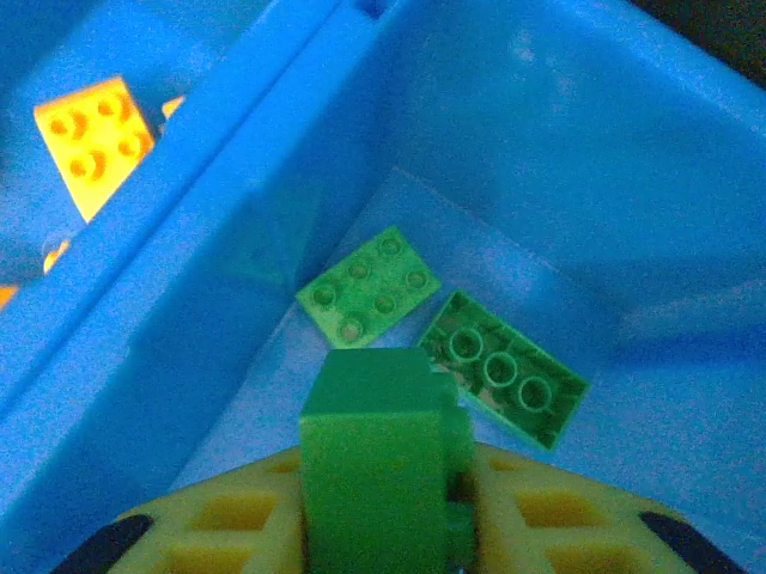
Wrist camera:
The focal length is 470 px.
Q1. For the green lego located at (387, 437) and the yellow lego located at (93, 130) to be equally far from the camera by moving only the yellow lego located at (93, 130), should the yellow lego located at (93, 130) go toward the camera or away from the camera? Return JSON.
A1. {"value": "toward the camera"}

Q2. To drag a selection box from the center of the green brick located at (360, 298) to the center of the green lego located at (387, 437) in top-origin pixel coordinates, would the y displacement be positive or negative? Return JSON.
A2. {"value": "positive"}

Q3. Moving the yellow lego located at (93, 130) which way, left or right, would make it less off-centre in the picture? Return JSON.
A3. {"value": "right"}

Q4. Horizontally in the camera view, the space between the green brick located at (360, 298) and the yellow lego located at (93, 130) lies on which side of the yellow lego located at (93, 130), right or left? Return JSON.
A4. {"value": "right"}

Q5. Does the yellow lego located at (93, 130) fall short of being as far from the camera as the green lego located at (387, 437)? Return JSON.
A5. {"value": "no"}

